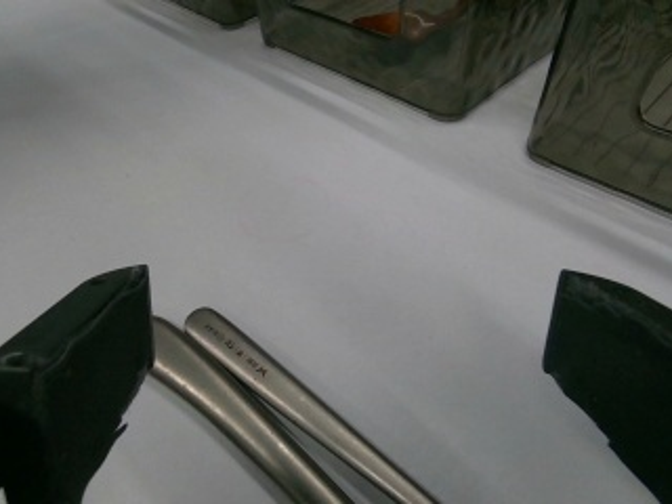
Check whether the distance from the camera to pixel column 662, row 364 is below 3.9cm. True or false? Answer: False
Less than 30cm between the lens and pixel column 584, row 177? True or false? Answer: True
I need to know which is nearer the camera, pixel column 187, row 34 or pixel column 379, row 229. Answer: Pixel column 379, row 229
